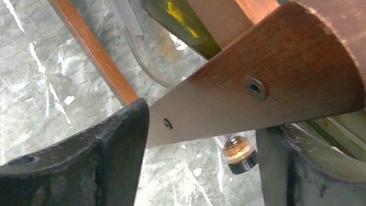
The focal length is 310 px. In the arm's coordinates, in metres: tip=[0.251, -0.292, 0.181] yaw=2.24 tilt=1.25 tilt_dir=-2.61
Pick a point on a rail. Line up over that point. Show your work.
Rail: at (312, 54)
Going straight down, the gripper lands at: (200, 106)
Gap right in the picture ≈ -0.006 m (measured parallel to the ground, though from here the point appears right of the landing spot)
Gap up in the picture ≈ -0.006 m (measured parallel to the ground, though from here the point appears above the landing spot)
Picture right, in the arm's axes = (cos(yaw), sin(yaw)) = (cos(2.24), sin(2.24)) = (-0.620, 0.784)
Picture up, in the arm's axes = (-sin(yaw), cos(yaw)) = (-0.784, -0.620)
Move = gap right × picture right + gap up × picture up = -0.006 × (-0.620, 0.784) + (-0.006) × (-0.784, -0.620) = (0.008, -0.001) m
Goal = tip + move = (0.251, -0.292) + (0.008, -0.001) = (0.259, -0.293) m
Length of the move = √(0.008² + (-0.001)²) = 0.008 m
Lined up before the move (within 0.02 m)? 0.008 < 0.02, so yes
